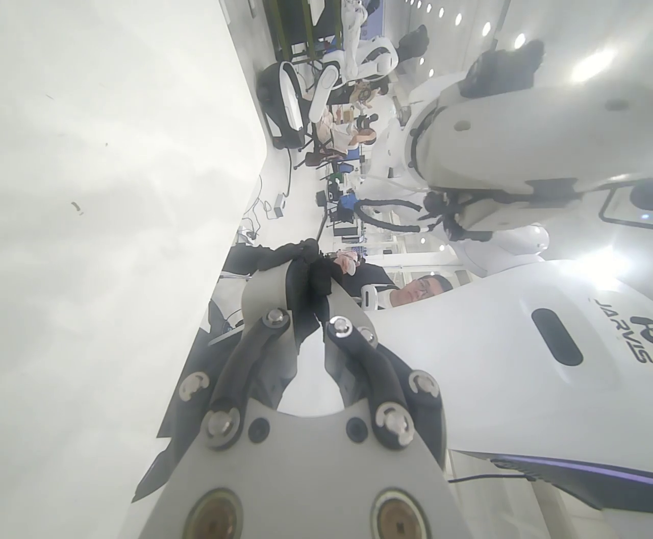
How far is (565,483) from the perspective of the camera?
0.262 metres

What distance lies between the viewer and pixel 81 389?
0.693ft

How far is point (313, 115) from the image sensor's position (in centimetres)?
238.2

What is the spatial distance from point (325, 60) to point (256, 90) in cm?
71.6

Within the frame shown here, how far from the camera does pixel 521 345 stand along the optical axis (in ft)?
0.945

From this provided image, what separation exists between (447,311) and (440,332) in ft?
0.137

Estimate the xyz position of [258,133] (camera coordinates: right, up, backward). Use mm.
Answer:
(-149, 357, -608)

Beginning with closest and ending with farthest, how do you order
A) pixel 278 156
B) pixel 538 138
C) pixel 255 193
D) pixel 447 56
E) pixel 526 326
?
pixel 538 138 → pixel 526 326 → pixel 255 193 → pixel 278 156 → pixel 447 56

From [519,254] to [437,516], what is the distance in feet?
1.750

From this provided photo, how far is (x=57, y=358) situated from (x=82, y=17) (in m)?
0.325

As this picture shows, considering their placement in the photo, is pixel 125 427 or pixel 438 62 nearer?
pixel 125 427

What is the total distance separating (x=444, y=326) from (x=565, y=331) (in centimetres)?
12.7

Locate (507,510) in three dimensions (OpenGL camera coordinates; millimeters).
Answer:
(2777, -3480, -3256)

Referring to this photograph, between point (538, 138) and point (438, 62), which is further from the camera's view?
point (438, 62)

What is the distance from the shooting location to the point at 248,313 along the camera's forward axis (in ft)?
0.350

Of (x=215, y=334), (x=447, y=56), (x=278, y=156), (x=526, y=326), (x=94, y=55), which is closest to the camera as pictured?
(x=94, y=55)

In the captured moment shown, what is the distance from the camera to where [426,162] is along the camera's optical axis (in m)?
0.080

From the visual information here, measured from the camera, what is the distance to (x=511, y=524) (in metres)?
3.206

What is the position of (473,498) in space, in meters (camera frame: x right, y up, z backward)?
(2.347, -3.409, -3.352)

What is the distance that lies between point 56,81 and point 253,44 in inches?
103.37

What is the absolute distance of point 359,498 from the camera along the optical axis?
0.157 feet

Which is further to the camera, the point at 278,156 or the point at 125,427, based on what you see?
the point at 278,156

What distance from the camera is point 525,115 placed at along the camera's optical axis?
0.229ft
